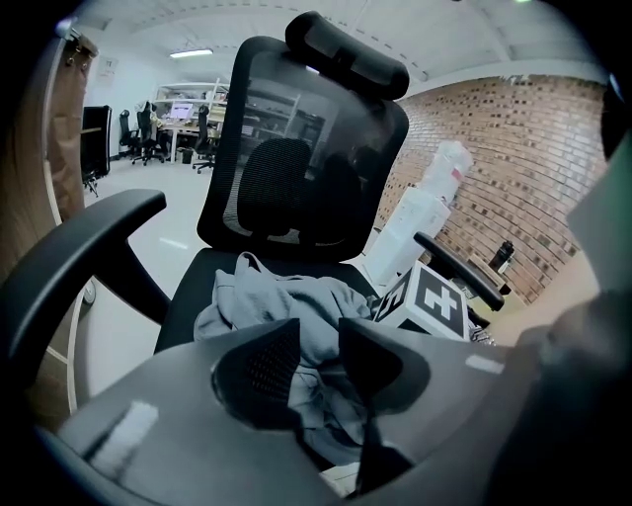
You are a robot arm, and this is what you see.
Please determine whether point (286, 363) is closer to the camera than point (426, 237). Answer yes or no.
Yes
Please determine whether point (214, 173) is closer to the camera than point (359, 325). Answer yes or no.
No
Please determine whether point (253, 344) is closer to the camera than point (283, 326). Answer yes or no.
Yes
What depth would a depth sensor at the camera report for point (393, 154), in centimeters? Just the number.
32.6
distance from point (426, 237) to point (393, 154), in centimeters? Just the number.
24.4
